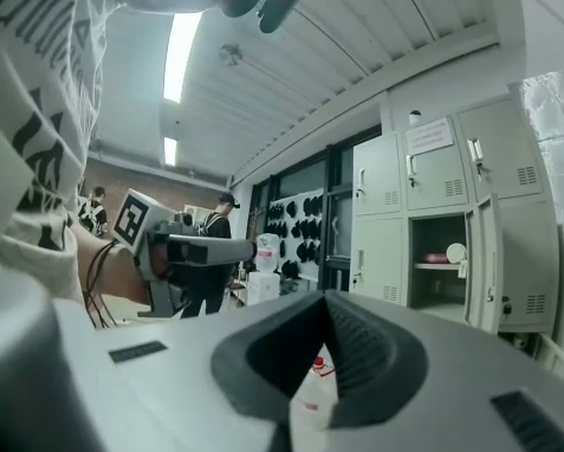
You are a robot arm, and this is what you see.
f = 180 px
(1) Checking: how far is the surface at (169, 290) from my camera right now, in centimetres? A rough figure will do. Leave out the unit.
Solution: 23
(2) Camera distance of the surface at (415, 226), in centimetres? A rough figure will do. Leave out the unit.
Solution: 69
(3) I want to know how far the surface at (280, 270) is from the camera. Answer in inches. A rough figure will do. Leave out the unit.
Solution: 119
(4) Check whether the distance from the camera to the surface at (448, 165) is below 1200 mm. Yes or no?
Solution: Yes.
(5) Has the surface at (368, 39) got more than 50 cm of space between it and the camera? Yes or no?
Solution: Yes.
